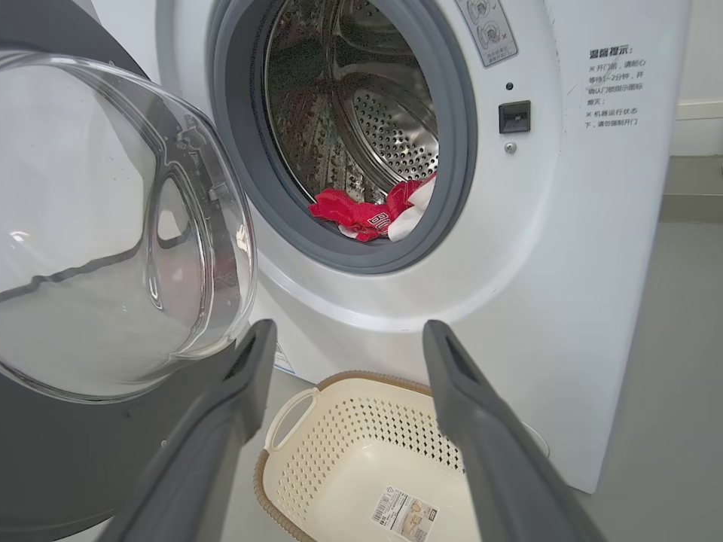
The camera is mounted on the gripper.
* **measured depth of the basket located at (281,486):** 18in
* **estimated depth of the clothes located at (376,215):** 19in
* **the steel drum located at (383,128) camera depth:** 25in
